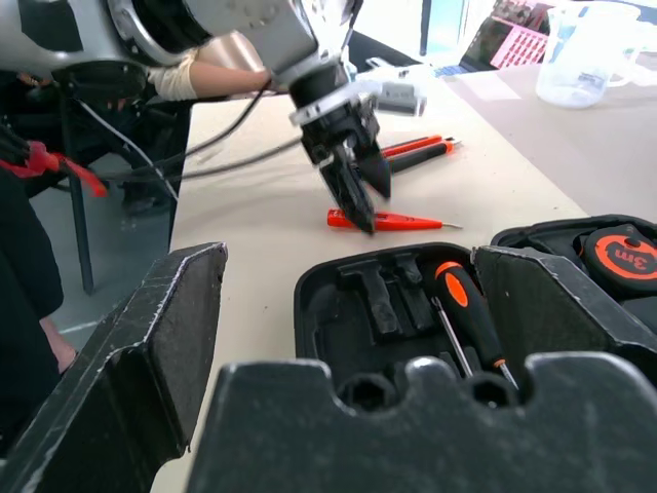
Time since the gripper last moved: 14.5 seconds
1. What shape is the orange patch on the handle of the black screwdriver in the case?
Oval
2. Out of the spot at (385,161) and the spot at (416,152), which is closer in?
The spot at (385,161).
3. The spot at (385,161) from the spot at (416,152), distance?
~9.0 centimetres.
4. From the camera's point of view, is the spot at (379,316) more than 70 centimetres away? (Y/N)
N.
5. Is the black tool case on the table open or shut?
The black tool case is open.
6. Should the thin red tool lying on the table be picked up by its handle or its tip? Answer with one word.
Handle
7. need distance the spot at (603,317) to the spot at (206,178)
~44.1 centimetres.
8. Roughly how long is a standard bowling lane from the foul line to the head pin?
A standard bowling lane is about 18 metres (60 feet) from the foul line to the head pin.
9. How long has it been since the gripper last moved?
14.5 seconds
